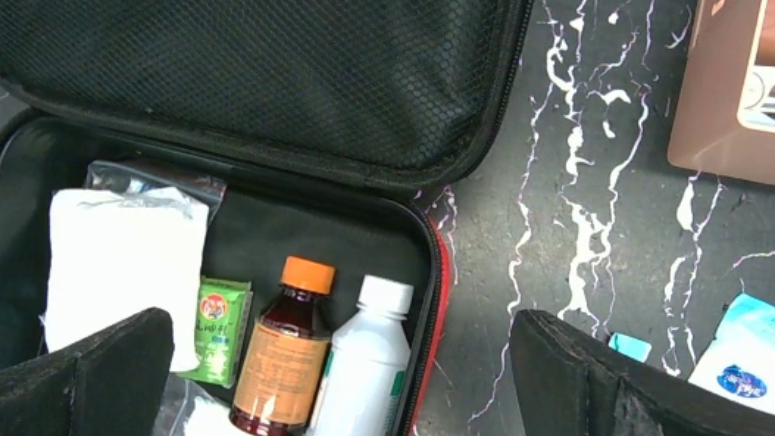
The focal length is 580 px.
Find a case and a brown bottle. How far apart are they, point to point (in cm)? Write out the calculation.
Case: at (313, 50), depth ≈ 24.1 cm
Brown bottle: at (277, 388), depth ≈ 31.3 cm
Offset in the image plane ≈ 16.0 cm
Depth offset = 31.3 - 24.1 = 7.2 cm
Distance = √(offset in the image plane² + depth offset²) = √(16.0² + 7.2²) = 17.5 cm
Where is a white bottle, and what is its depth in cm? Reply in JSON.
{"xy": [365, 367], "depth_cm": 30.8}
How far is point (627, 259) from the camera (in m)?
0.339
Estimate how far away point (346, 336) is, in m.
0.312
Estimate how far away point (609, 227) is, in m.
0.341
